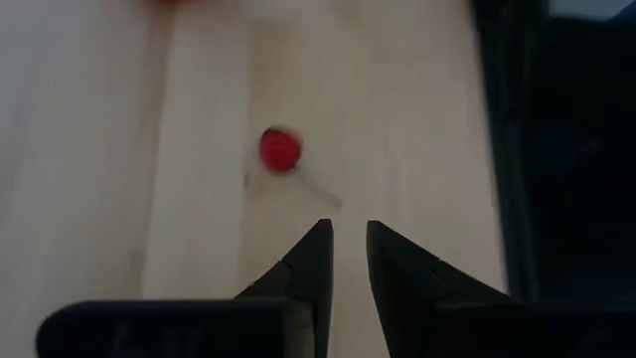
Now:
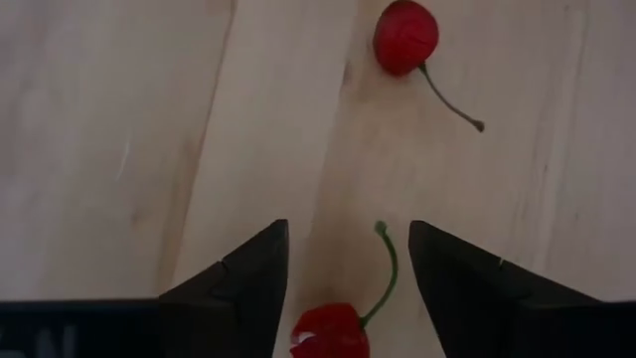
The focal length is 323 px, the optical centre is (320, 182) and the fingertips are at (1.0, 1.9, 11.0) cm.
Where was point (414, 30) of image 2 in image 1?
[282, 148]
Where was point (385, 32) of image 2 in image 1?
[263, 151]
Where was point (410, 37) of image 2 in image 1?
[280, 152]
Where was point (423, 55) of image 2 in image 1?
[292, 162]
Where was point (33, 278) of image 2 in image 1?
out of view
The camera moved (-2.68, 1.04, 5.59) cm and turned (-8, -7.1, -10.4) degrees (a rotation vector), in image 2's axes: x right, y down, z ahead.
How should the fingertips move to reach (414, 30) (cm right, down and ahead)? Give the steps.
In image 1: (282, 148)
Lens distortion: small
Without the rotation = (282, 148) rotated by (8, 7.1, 10.4) degrees = (333, 99)
Disparity in x = 333 - 414 = -81 px
Pixels from centre = 333 - 320 = 13 px
Depth = (focal length * move right - pixels from centre * move ahead) / disparity = (323 * (-2.68) - 13 * 5.59) / (-81) = (-865.64 - 72.67) / (-81) = -938.31 / (-81) = 11.6 cm
Right of the camera = (x - centre x) * depth / focal length = (414 - 320) * 11.6 / 323 = 3.4 cm
Down from the camera = (y - centre y) * depth / focal length = (30 - 182) * 11.6 / 323 = -5.5 cm
From the fingertips = (right, down, depth) - fingertips = (3.4, -5.5, 11.6) - (1.0, 1.9, 11.0) = (2.4, -7.4, 0.6) cm
Between the fingers? no
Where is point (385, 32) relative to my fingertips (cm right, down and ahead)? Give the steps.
In image 1: (263, 151)
Lens distortion: small
Without the rotation = (263, 151) rotated by (8, 7.1, 10.4) degrees = (313, 99)
Disparity in x = 313 - 385 = -72 px
Pixels from centre = 313 - 320 = -7 px
Depth = (focal length * move right - pixels from centre * move ahead) / disparity = (323 * (-2.68) - (-7) * 5.59) / (-72) = (-865.64 - (-39.13)) / (-72) = -826.51 / (-72) = 11.5 cm
Right of the camera = (x - centre x) * depth / focal length = (385 - 320) * 11.5 / 323 = 2.3 cm
Down from the camera = (y - centre y) * depth / focal length = (32 - 182) * 11.5 / 323 = -5.3 cm
From the fingertips = (right, down, depth) - fingertips = (2.3, -5.3, 11.5) - (1.0, 1.9, 11.0) = (1.3, -7.2, 0.5) cm
Between the fingers? no
